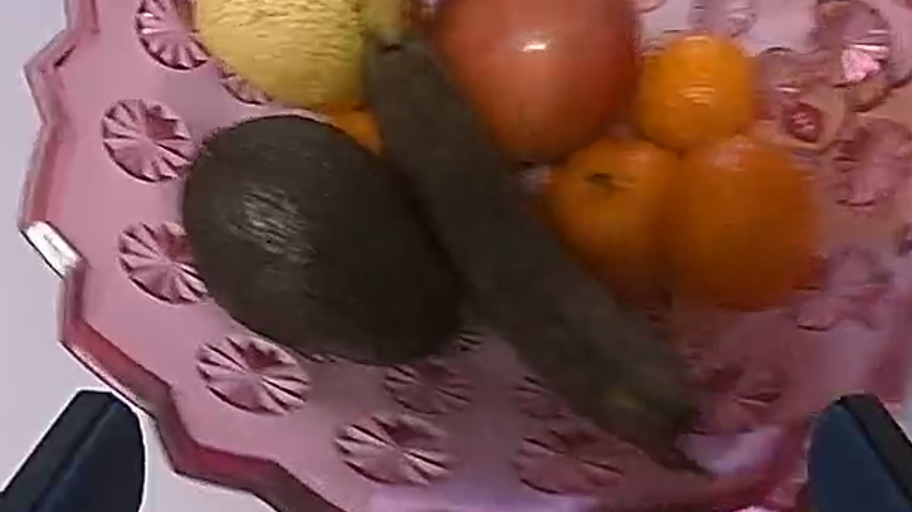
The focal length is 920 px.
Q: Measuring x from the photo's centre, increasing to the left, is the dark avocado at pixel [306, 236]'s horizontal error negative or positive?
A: Positive.
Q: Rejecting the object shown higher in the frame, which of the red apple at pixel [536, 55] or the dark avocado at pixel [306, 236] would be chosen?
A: The dark avocado.
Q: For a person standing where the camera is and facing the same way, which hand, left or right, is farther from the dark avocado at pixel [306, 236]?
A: Right.
